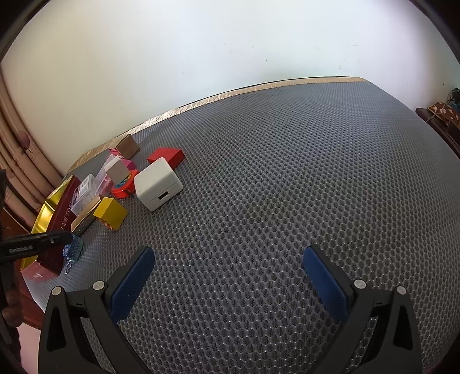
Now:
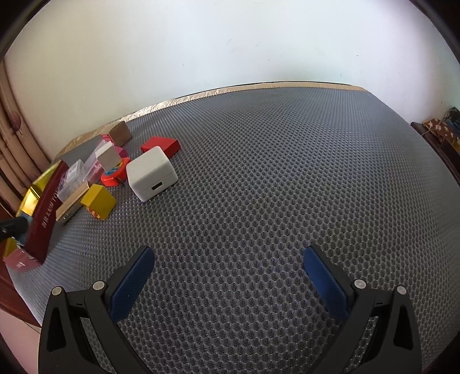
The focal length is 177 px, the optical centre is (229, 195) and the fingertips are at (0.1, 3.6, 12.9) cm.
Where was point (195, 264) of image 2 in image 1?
[199, 267]
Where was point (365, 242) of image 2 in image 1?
[367, 239]
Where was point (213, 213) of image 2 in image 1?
[216, 218]
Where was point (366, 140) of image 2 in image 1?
[367, 132]
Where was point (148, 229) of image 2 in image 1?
[157, 236]
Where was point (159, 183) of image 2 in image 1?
[165, 192]
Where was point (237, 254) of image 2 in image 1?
[238, 256]
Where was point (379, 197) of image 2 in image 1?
[382, 191]
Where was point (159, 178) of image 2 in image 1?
[164, 188]
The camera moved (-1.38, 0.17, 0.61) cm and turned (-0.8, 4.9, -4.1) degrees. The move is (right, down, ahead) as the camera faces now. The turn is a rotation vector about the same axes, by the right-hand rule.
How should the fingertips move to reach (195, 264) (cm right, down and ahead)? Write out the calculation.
Match in image 1: (199, 267)
Lens distortion: small
Corrected for the turn = (199, 267) rotated by (0.8, -4.9, 4.1) degrees = (178, 263)
Disparity in x = 178 - 195 = -17 px
Pixels from centre = 178 - 229 = -51 px
Depth = (focal length * move right - pixels from centre * move ahead) / disparity = (177 * (-1.38) - (-51) * 0.61) / (-17) = (-244.26 - (-31.11)) / (-17) = -213.15 / (-17) = 12.5 cm
Right of the camera ~ -2.6 cm
Down from the camera ~ 5.2 cm
Offset = (right, down, depth) - fingertips = (-2.6, 5.2, 12.5) - (0.1, 3.6, 12.9) = (-2.7, 1.6, -0.4) cm
Between the fingers? maybe
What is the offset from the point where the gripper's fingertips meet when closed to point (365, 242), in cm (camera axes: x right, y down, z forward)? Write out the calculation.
Match in image 1: (367, 239)
Lens distortion: too large to triangulate
Depth ~ 11.0 cm
Right of the camera ~ 11.2 cm
Down from the camera ~ 3.9 cm
Offset = (right, down, depth) - fingertips = (11.2, 3.9, 11.0) - (0.1, 3.6, 12.9) = (11.1, 0.3, -1.9) cm
Between the fingers? no
